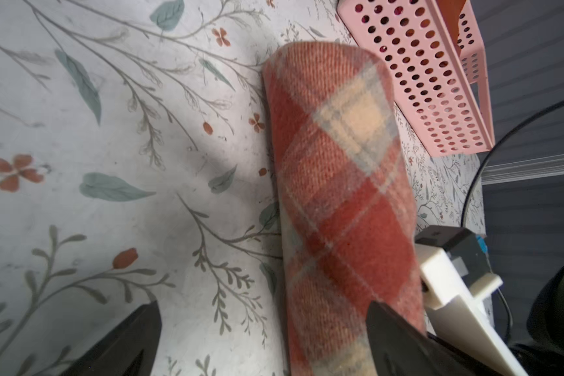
On the wrist cam picture, the pink basket located at x=394, y=24 is away from where the fingers aim, vertically, by 13 centimetres up.
On the wrist cam picture, the cloth located at x=344, y=189 is away from where the fingers aim, vertically, by 3 centimetres up.
Depth-wise, along the approach, the cloth located at x=344, y=189 lies in front of the fingers by 4 centimetres.
Lining my fingers up with the pink basket located at x=394, y=24 takes a sideways move of 16 centimetres right.
With respect to the fingers, the cloth located at x=344, y=189 is located on the right.
Along the gripper's pointing direction, the pink basket located at x=394, y=24 lies ahead of the fingertips by 24 centimetres.
